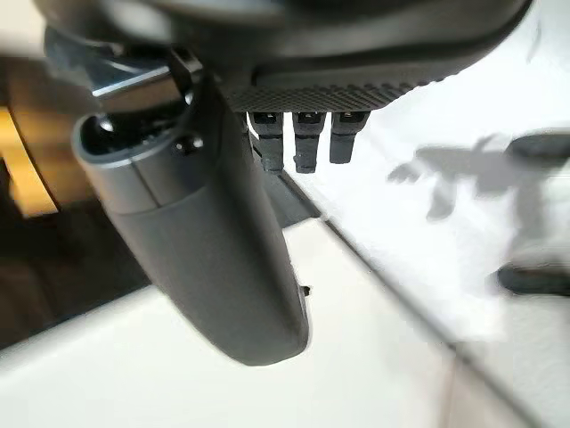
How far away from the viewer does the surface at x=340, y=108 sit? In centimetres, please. 8.1 cm
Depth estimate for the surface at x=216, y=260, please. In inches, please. 2.6 in
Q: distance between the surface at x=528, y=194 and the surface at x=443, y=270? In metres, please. 0.241 m
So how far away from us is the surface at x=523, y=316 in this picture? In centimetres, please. 60.5 cm
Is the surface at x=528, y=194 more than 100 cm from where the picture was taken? No
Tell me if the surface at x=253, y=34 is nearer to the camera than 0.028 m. No
